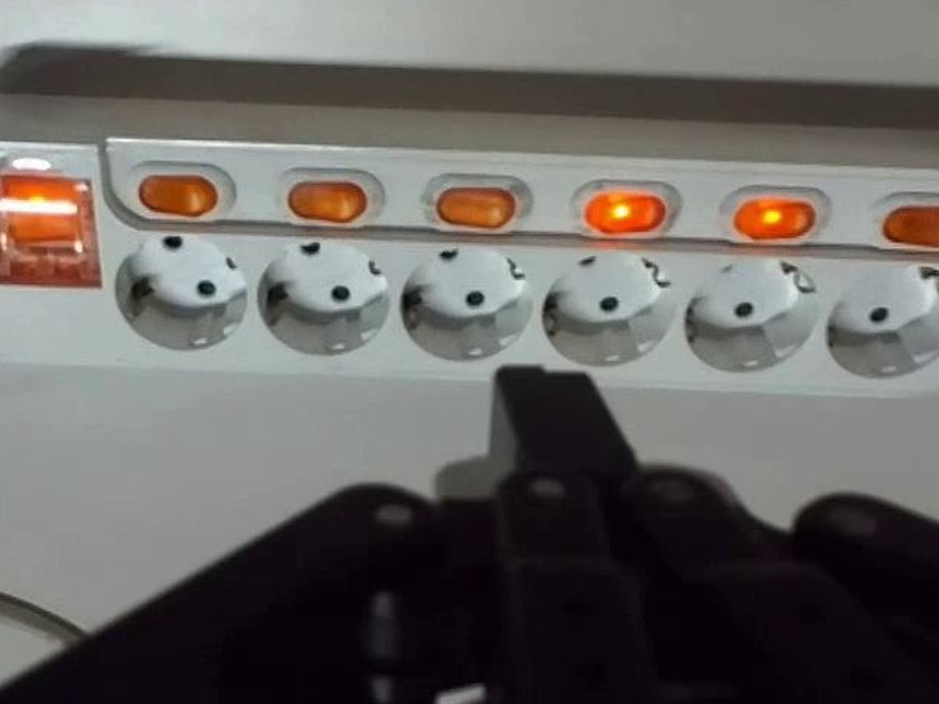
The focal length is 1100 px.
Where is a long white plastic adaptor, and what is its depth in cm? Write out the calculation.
Position in the image: (551, 202)
Endpoints: (462, 378), (472, 115)
Apparent size = sqrt((472 - 462)**2 + (378 - 115)**2) = 263 px
True size ~ 8.0 cm
Depth = focal length * true size / apparent size = 1100 * 8.0 / 263 = 33.5 cm
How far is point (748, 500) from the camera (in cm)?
41.6
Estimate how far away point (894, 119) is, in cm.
33.3
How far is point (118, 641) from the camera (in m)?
0.098
